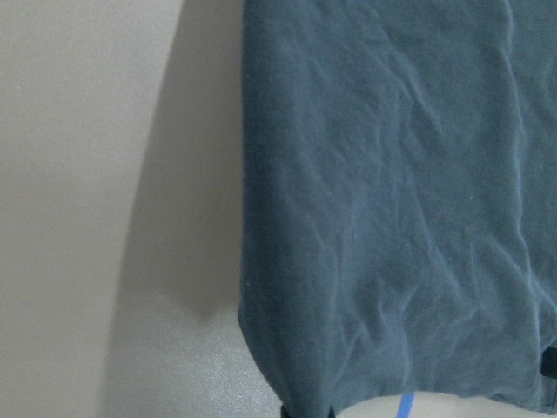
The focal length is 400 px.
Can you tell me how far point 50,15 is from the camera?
0.477 feet

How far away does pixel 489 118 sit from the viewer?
243mm

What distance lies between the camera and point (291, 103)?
0.584 feet

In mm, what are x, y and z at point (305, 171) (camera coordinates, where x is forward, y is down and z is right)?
(180, -18, 12)

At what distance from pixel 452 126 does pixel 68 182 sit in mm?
199

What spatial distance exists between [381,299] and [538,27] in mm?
204

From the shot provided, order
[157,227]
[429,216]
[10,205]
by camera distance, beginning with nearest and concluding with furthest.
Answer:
[10,205], [157,227], [429,216]

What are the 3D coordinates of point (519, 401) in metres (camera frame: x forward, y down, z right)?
(0.304, 0.144, 0.181)

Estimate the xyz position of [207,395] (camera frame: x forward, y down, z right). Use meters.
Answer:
(0.187, 0.085, -0.033)

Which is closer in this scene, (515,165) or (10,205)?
(10,205)

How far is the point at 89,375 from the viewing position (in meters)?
0.163

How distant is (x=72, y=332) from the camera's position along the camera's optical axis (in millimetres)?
159

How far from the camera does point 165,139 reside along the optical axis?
6.57 inches

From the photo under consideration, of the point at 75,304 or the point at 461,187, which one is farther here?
the point at 461,187

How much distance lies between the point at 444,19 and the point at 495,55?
0.044m

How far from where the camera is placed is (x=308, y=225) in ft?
0.576

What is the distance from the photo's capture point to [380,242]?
21.4 centimetres

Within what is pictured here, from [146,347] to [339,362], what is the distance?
9.1cm

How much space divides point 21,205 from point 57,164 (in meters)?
0.020

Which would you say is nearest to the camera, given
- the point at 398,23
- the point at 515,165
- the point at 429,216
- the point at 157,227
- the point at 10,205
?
the point at 10,205

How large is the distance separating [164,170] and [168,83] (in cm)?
3.5

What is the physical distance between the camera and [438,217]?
0.234 metres

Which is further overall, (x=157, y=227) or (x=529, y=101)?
(x=529, y=101)
